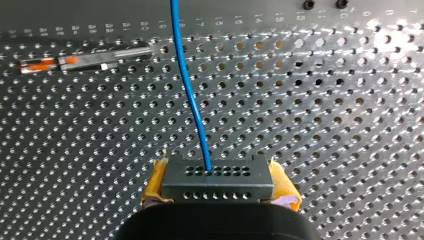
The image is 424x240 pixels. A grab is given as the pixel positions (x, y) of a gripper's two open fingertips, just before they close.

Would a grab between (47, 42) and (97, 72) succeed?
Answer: Yes

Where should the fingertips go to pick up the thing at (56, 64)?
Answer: [[72, 33], [72, 84]]

